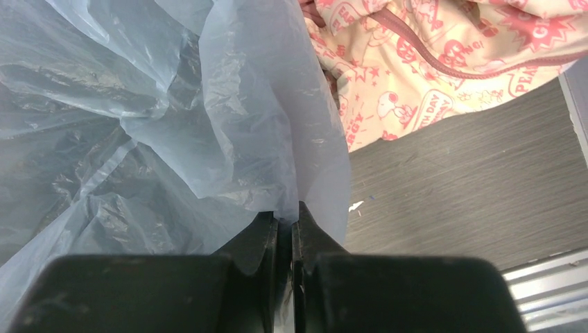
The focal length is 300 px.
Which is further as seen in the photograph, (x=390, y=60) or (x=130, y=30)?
(x=390, y=60)

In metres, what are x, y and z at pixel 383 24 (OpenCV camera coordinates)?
(0.107, -0.167, 0.342)

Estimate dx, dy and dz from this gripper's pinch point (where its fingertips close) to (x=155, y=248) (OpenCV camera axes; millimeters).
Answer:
(-105, 44, 89)

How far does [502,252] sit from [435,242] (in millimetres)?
85

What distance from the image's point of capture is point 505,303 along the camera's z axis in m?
0.032

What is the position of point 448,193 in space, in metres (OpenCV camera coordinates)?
(0.208, 0.031, 0.392)

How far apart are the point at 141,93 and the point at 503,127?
41.0cm

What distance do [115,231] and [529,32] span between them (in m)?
0.380

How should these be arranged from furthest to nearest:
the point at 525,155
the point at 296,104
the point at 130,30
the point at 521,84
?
the point at 525,155
the point at 521,84
the point at 130,30
the point at 296,104

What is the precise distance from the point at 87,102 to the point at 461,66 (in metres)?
0.352

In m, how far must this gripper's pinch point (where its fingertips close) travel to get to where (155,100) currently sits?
0.175

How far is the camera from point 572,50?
0.280 meters

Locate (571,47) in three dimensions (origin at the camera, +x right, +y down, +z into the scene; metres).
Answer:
(0.261, -0.114, 0.275)

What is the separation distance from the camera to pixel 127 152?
0.267 metres

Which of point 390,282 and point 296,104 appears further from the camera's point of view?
point 296,104

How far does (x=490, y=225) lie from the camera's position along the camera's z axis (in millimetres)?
390

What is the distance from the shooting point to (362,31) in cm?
34.1

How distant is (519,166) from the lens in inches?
14.72

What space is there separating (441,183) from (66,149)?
416mm

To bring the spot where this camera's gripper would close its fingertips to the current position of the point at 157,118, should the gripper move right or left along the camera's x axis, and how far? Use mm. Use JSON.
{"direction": "left", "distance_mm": 110}

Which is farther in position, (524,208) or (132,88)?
(524,208)

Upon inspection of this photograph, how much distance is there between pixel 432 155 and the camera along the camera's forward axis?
1.273ft

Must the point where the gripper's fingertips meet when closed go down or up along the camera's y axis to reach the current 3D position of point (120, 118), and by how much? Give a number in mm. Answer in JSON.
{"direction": "up", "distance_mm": 62}

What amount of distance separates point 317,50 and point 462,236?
306 mm

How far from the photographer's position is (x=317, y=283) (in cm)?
3.3

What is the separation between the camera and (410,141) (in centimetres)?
38.9

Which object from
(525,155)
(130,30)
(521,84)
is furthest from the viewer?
(525,155)
